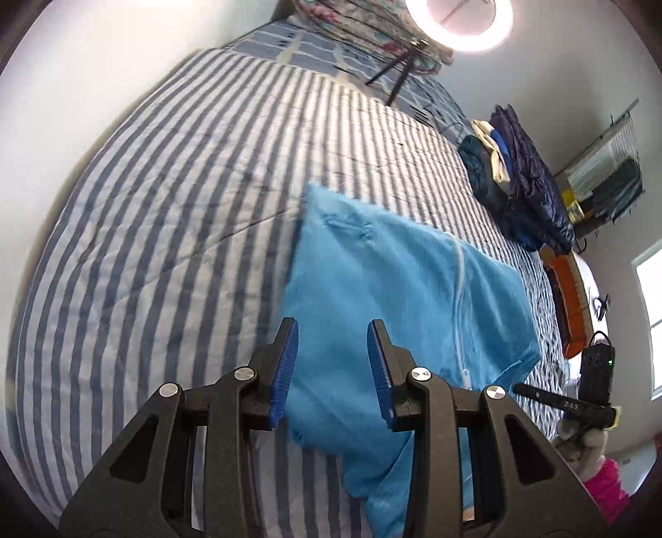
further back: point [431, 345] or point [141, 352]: point [431, 345]
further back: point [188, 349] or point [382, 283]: point [382, 283]
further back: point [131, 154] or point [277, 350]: point [131, 154]
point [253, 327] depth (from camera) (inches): 8
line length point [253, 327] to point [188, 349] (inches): 2
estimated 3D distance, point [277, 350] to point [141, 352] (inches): 5
